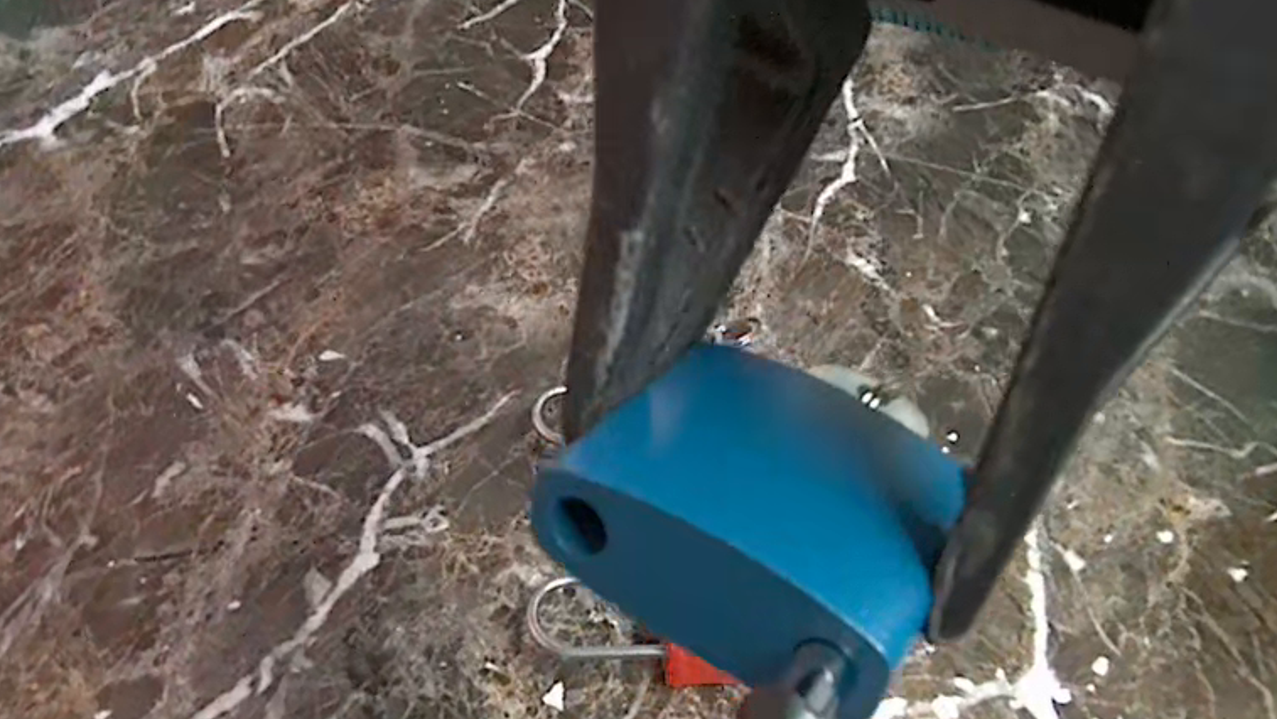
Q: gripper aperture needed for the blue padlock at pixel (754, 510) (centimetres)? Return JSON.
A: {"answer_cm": 4.2}
